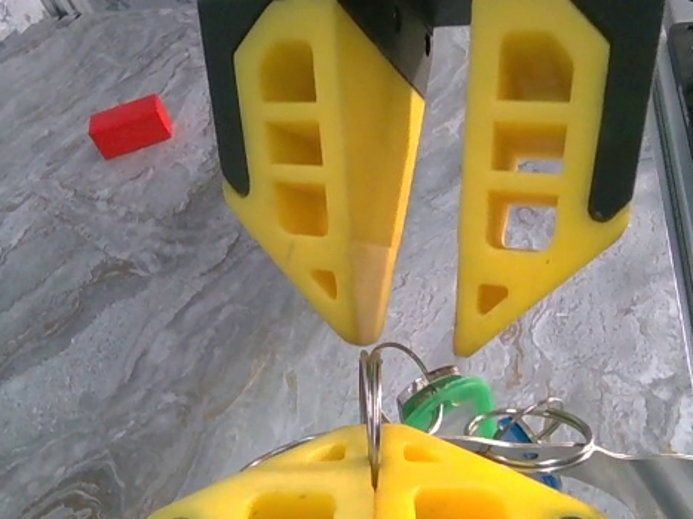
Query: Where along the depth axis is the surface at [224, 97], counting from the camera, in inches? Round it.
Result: 4
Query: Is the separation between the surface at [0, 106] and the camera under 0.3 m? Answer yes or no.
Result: no
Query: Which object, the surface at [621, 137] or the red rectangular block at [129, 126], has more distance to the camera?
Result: red rectangular block at [129, 126]
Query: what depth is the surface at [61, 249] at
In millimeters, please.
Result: 432
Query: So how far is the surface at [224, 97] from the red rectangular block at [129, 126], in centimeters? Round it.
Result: 42
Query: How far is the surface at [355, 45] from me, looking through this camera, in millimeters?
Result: 100
